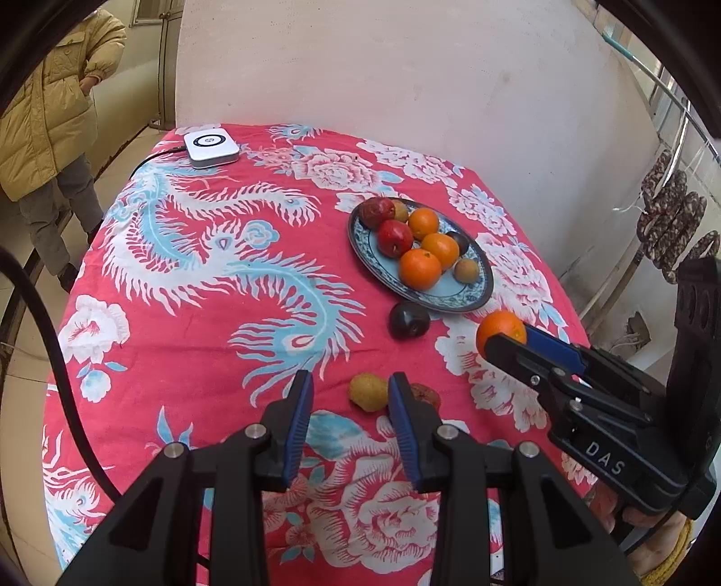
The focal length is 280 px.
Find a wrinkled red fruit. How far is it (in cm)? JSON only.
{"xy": [374, 210], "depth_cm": 22.4}
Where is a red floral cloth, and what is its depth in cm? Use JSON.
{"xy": [221, 281], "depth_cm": 17.9}
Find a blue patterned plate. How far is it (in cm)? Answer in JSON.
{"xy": [449, 295], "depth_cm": 22.6}
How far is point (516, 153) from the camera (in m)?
0.44
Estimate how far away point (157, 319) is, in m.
0.15
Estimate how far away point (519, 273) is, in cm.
29.5
